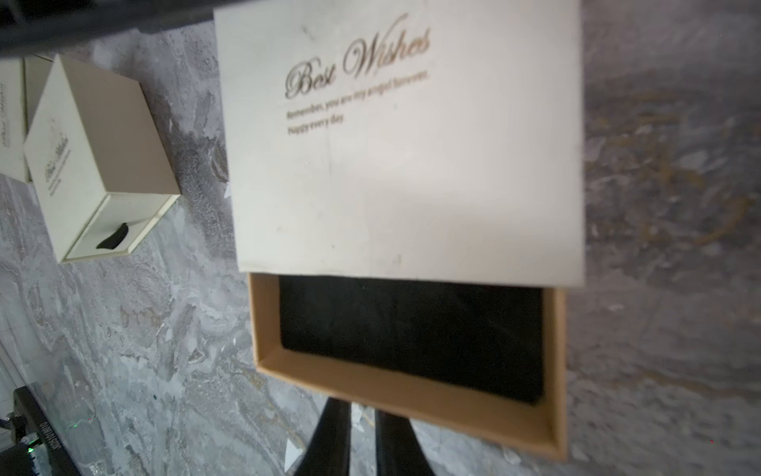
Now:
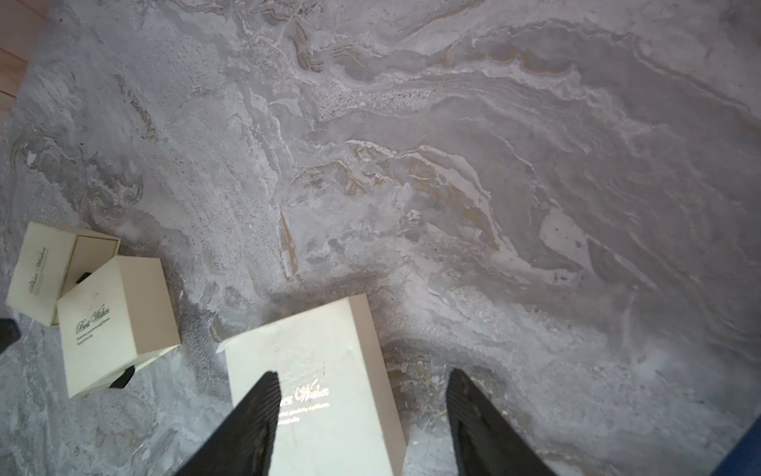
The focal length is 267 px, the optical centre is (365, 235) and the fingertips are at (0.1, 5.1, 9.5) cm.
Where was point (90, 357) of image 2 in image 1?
[64, 208]
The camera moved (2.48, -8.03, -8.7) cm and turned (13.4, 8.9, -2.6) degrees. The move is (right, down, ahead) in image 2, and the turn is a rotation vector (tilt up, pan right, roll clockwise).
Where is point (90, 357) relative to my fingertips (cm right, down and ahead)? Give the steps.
Match in image 1: (64, 208)
Lens distortion: small
Without the rotation = (64, 208) rotated by (-13.4, -8.9, 2.6) degrees = (-49, 254)
Disparity in x = -49 - 90 = -139 px
Pixels from centre = -49 - 365 = -414 px
Depth = (focal length * move right - pixels from centre * move ahead) / disparity = (267 * 2.48 - (-414) * (-8.7)) / (-139) = (662.16 - 3601.8) / (-139) = -2939.64 / (-139) = 21.1 cm
Right of the camera: about -21.8 cm
Down from the camera: about 9.1 cm
From the fingertips = (right, down, depth) - fingertips = (-21.8, 9.1, 21.1) - (0.1, 5.1, 9.5) = (-21.9, 4.0, 11.6) cm
Between the fingers? no
